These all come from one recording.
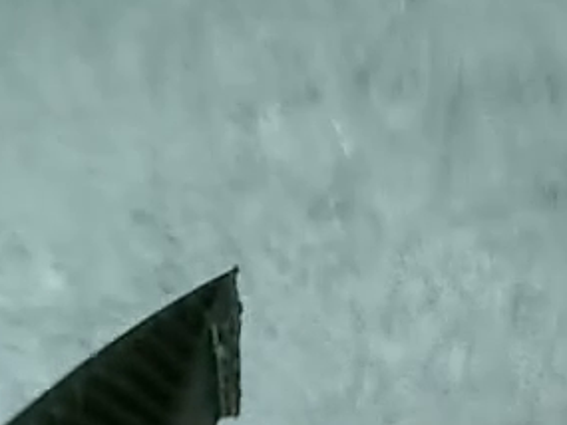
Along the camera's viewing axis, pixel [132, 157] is 179 millimetres out.
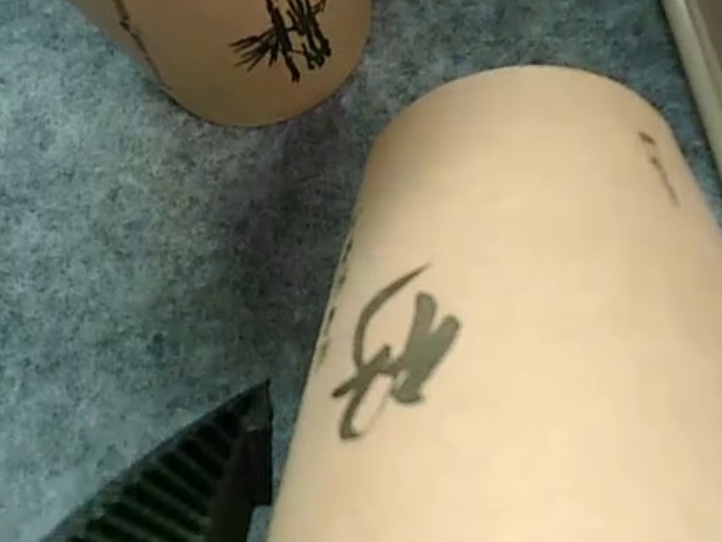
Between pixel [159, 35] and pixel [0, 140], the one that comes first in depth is pixel [159, 35].
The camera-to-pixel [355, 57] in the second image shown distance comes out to 166 millimetres.
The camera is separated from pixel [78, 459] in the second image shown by 152 millimetres.
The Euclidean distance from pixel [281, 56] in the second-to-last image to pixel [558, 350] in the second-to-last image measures 86 millimetres.
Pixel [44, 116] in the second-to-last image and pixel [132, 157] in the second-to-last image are 19 millimetres apart.
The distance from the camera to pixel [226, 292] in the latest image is 159 millimetres.
